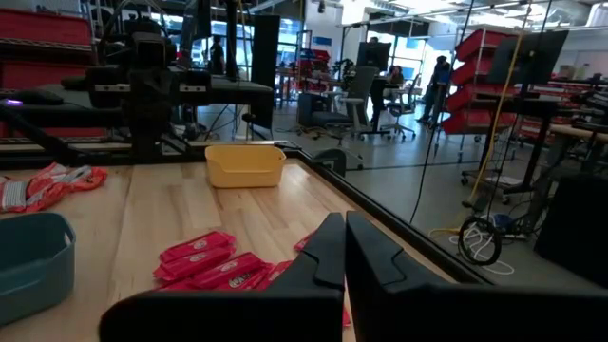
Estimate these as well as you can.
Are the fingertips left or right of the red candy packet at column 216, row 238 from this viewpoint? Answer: right
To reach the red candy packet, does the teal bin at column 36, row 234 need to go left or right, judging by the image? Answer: right
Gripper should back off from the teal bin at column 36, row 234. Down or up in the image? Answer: up
